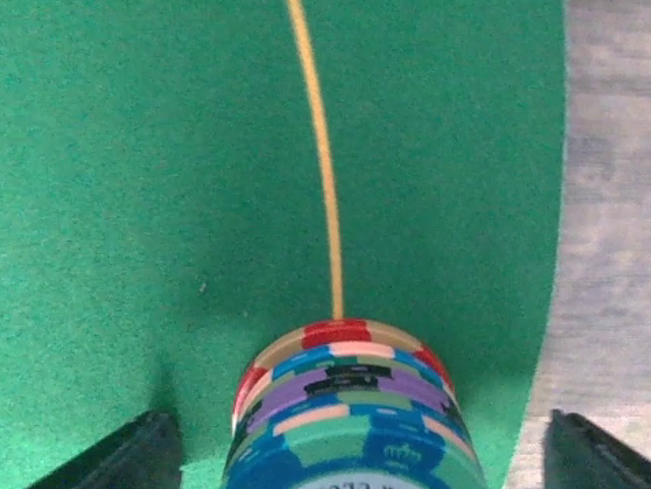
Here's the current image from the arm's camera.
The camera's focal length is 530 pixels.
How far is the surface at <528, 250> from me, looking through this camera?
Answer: about 0.086 m
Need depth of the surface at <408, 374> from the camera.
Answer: about 0.079 m
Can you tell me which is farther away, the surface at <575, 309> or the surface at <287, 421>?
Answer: the surface at <575, 309>
